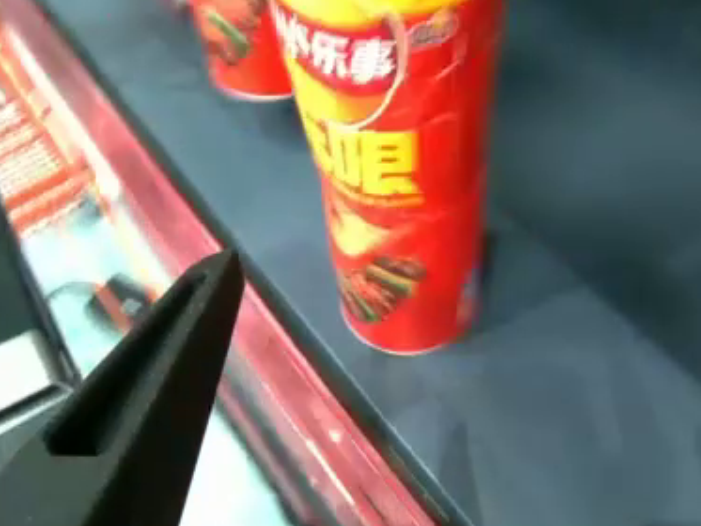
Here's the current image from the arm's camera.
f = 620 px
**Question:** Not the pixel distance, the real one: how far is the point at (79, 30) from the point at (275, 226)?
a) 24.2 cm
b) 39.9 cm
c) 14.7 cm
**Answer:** a

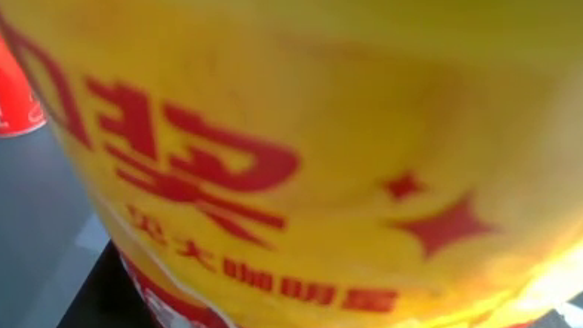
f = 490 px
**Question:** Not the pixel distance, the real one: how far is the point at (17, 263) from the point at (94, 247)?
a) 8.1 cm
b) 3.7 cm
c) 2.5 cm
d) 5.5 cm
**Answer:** b

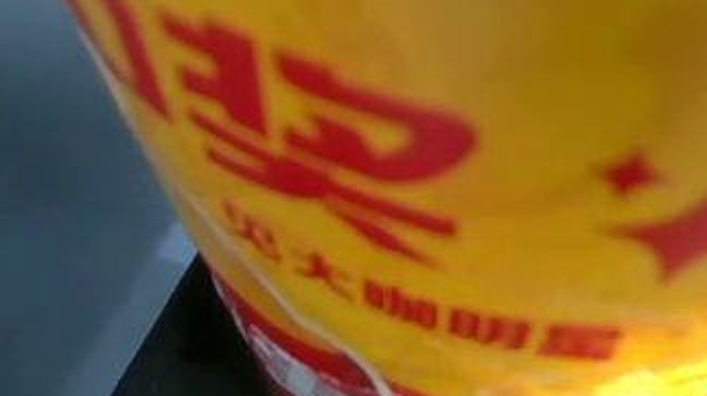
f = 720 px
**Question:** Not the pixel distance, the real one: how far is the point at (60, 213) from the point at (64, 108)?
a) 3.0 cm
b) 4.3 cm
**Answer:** b

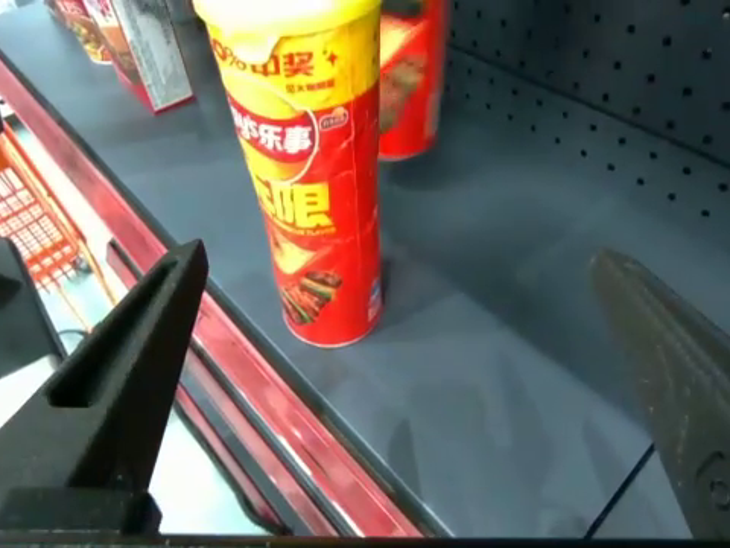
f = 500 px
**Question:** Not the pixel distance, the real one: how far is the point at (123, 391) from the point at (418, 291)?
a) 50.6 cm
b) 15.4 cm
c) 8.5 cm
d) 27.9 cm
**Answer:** d

